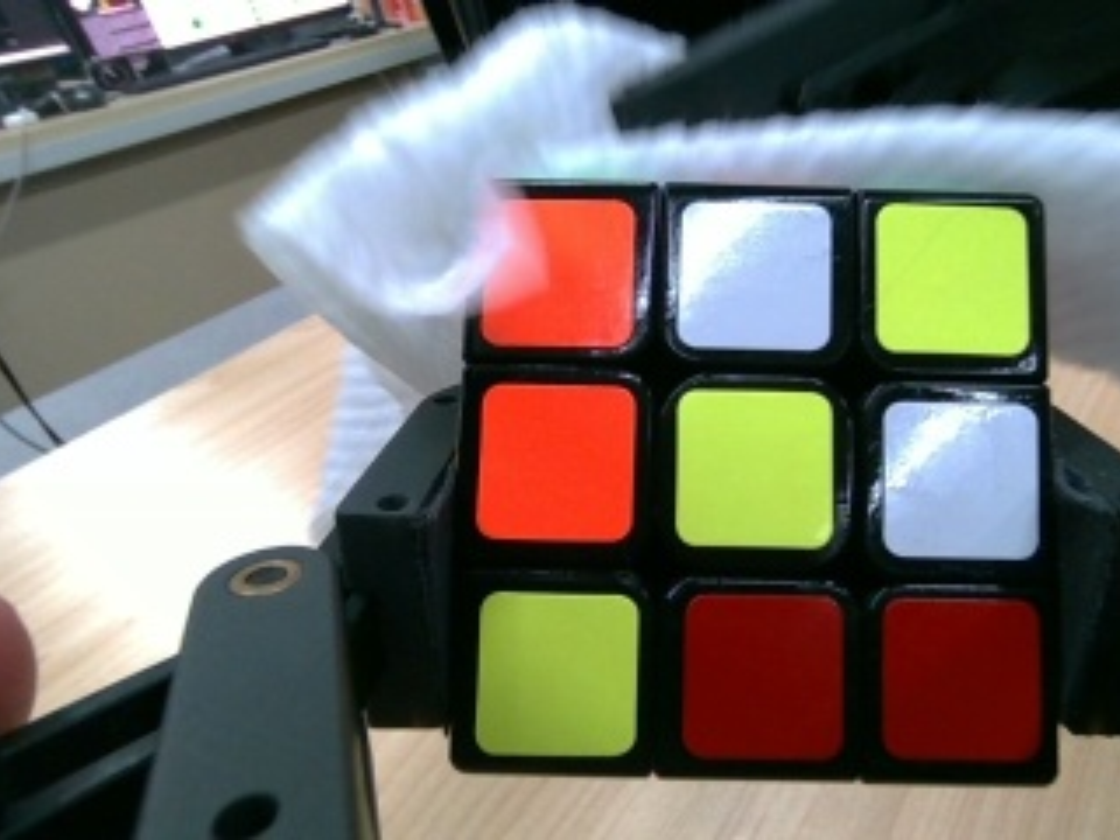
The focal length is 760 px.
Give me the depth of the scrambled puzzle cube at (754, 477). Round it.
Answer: About 8 cm.
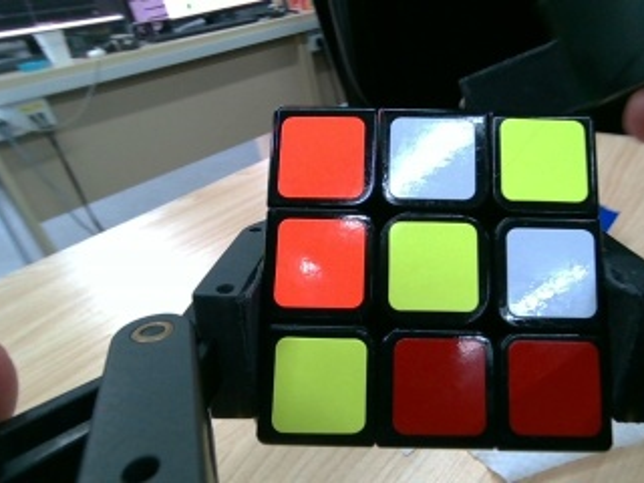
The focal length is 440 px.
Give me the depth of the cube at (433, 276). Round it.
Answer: About 8 cm.
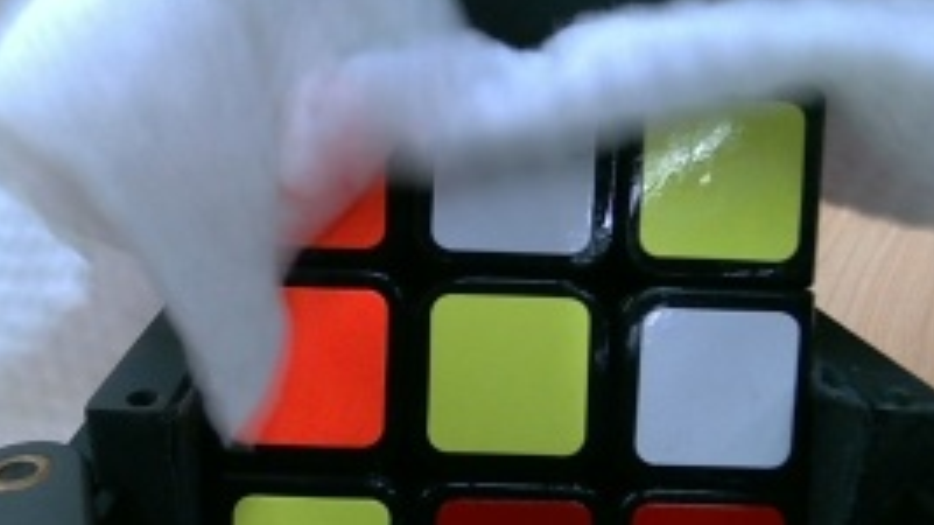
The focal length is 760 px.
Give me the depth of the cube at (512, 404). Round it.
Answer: About 8 cm.
